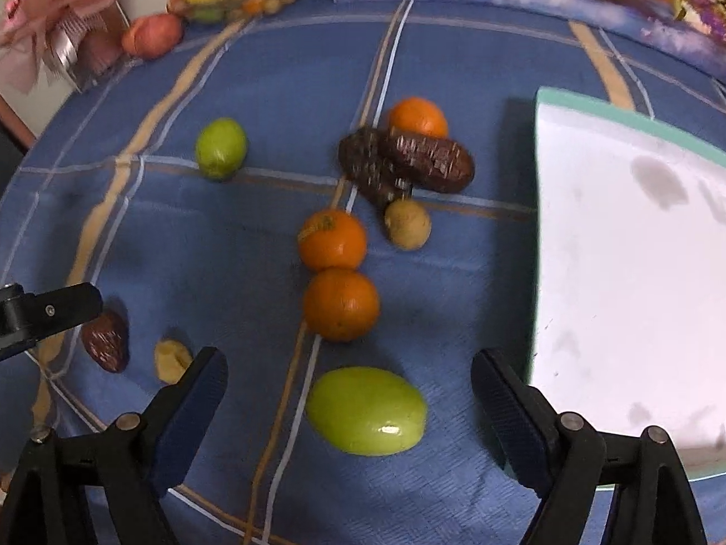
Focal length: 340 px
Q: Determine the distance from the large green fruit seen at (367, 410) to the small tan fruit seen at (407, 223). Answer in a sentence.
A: The straight-line distance between the large green fruit seen at (367, 410) and the small tan fruit seen at (407, 223) is 0.090 metres.
